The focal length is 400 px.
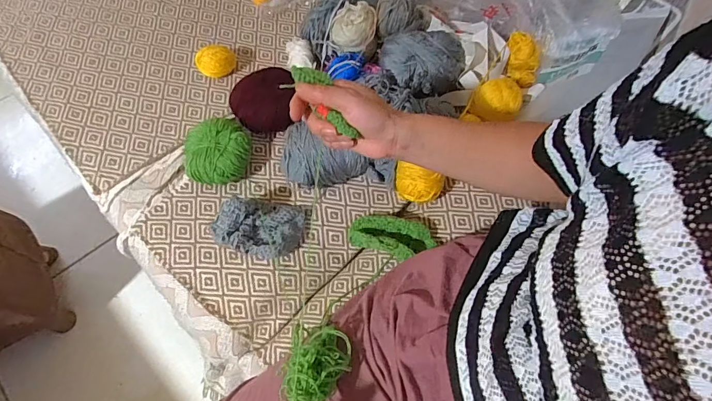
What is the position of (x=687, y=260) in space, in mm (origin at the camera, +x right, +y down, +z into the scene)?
(168, 30, 204)

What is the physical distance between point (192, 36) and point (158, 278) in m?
0.42

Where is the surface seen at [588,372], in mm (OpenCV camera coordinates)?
(140, 103, 242)

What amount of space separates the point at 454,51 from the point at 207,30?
42.9 centimetres

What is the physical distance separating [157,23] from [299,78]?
47.1 cm

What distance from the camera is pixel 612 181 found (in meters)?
0.25

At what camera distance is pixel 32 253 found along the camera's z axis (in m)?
0.79

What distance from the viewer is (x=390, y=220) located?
1.829ft

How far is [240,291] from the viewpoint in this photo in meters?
0.52

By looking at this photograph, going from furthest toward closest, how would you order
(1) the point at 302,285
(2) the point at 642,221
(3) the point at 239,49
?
1. (3) the point at 239,49
2. (1) the point at 302,285
3. (2) the point at 642,221

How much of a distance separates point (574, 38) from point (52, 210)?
1147 mm

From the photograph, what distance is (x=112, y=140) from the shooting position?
59.9 cm

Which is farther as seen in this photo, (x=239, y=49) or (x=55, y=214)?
(x=55, y=214)

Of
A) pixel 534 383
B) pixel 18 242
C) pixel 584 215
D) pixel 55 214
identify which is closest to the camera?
pixel 584 215

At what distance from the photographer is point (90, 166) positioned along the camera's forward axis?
22.85 inches

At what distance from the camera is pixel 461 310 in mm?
400

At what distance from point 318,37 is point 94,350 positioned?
0.78 metres

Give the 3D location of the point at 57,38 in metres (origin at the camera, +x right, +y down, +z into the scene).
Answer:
(-0.500, -0.272, 0.674)

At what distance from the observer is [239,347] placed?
53.3cm

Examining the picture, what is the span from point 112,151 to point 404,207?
1.432ft

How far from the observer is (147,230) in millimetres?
544

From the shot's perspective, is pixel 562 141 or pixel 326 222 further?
pixel 326 222

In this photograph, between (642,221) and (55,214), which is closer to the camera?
(642,221)
